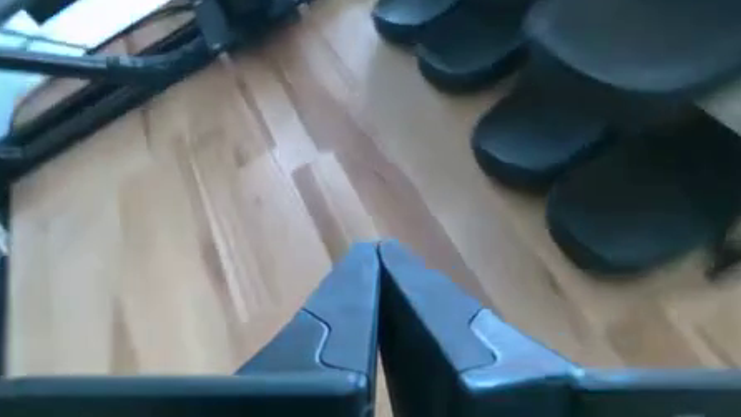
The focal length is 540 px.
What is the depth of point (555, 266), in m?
0.364
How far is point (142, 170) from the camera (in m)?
0.575
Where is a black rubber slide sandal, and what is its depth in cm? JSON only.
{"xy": [535, 137], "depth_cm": 39.3}
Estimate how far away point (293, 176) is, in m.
0.493
